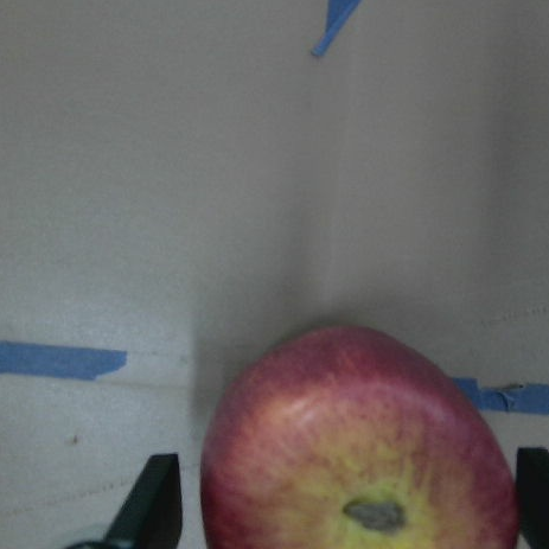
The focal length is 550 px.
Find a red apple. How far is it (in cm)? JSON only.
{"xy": [344, 445], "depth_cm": 11.1}
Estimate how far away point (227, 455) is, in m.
0.118
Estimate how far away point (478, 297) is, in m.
0.175
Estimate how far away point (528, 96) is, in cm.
17.2
